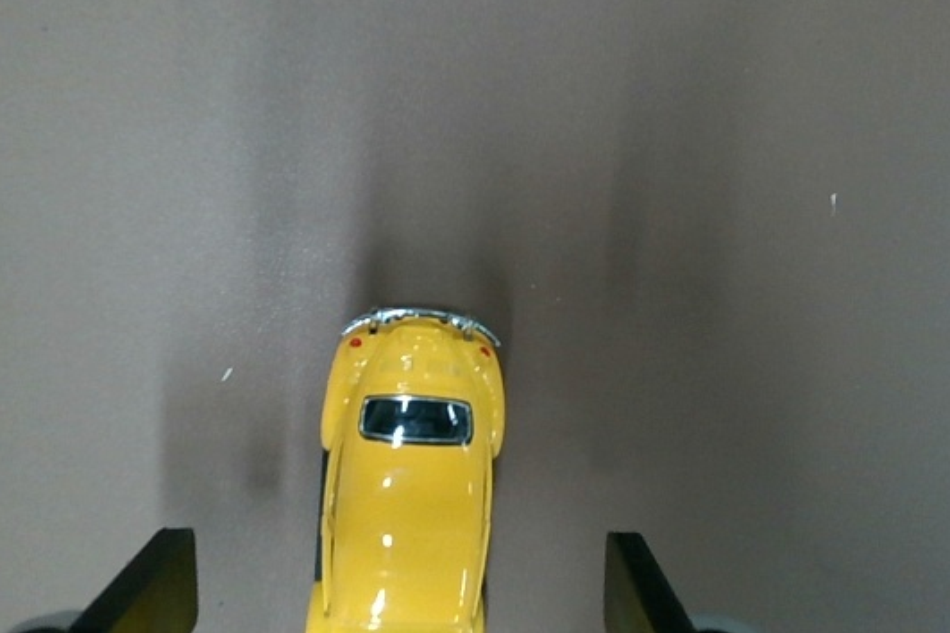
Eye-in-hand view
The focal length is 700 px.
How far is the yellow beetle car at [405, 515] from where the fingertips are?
1.8 centimetres
